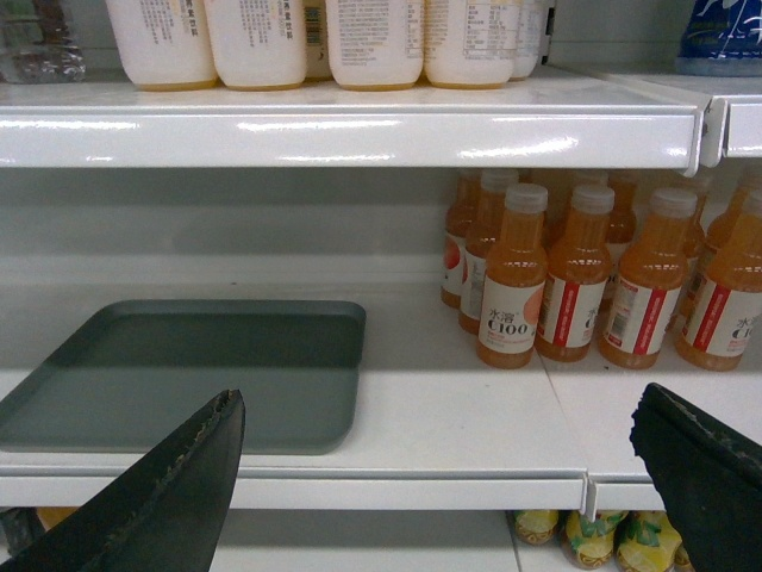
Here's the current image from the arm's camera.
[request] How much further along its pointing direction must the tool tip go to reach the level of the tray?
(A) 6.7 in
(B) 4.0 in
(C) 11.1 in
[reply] C
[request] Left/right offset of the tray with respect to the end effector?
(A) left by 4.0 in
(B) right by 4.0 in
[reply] A
